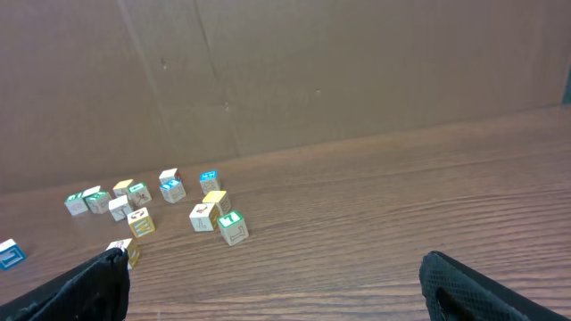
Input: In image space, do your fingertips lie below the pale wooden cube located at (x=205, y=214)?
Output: yes
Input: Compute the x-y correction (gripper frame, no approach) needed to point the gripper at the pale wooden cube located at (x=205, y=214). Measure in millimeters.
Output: 113 mm to the left, 173 mm down
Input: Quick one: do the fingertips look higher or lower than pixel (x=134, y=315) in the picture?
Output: higher
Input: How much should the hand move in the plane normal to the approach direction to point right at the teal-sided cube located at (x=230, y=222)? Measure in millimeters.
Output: 71 mm to the left, 164 mm down
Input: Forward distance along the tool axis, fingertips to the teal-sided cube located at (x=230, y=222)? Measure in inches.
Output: approximately 9.5 in
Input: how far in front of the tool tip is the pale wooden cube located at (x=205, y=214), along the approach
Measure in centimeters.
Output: approximately 27.2 cm
